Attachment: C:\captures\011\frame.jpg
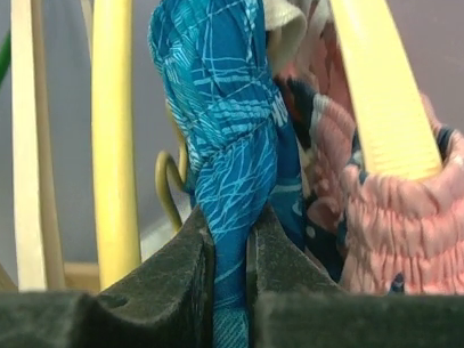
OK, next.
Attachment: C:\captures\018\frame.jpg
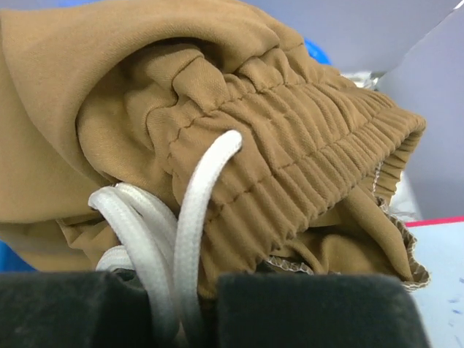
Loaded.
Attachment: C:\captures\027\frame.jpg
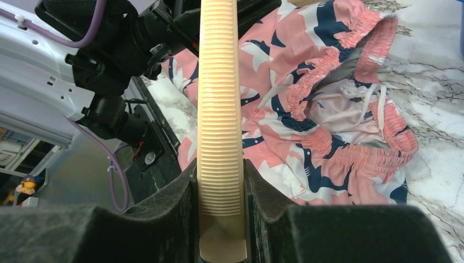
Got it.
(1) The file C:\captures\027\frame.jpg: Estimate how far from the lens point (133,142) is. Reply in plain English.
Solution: The depth of point (133,142) is 53.5 cm.
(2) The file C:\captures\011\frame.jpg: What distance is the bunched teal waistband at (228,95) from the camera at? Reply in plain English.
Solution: The bunched teal waistband at (228,95) appears at a camera distance of 11.9 cm.
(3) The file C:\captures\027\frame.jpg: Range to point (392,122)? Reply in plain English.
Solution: From where the picture was taken, point (392,122) is about 28.1 cm away.
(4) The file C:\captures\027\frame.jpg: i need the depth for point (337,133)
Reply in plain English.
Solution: Along the camera's viewing axis, point (337,133) is 31.4 cm out.
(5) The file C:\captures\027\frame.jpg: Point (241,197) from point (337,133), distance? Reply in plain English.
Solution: The vector from point (241,197) to point (337,133) has a length of 25.1 cm.
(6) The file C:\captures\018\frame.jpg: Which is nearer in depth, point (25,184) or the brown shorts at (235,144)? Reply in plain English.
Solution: Between the brown shorts at (235,144) and point (25,184), the nearer to the camera turns out to be the brown shorts at (235,144).
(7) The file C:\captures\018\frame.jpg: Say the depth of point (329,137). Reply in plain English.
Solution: Point (329,137) is at a depth of 9.5 cm.
